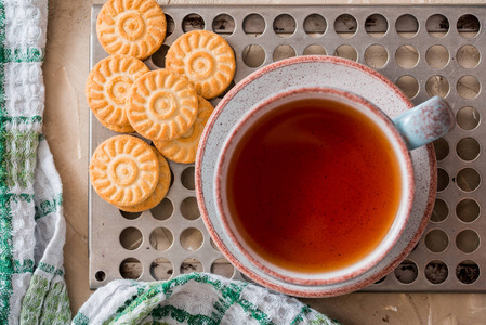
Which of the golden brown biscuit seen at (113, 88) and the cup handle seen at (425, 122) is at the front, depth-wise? the cup handle
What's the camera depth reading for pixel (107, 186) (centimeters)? about 43.5 cm
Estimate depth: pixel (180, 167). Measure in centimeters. about 44.2 cm
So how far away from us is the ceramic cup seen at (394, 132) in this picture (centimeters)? about 35.1 cm
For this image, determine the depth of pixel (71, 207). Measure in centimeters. about 46.3 cm
